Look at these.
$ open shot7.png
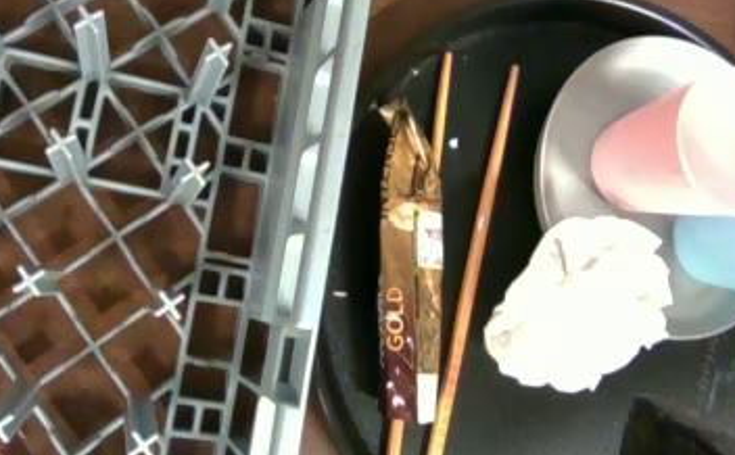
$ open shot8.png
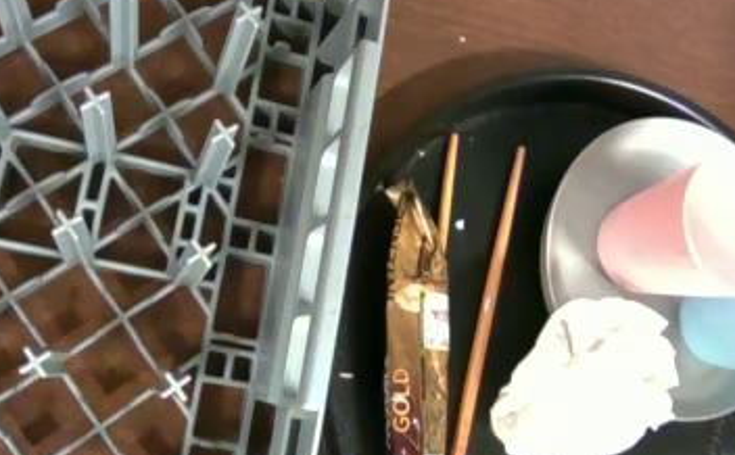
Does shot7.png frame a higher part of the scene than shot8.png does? No.
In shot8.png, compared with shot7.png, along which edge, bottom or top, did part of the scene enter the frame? Top.
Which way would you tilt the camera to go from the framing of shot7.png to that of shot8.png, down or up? Up.
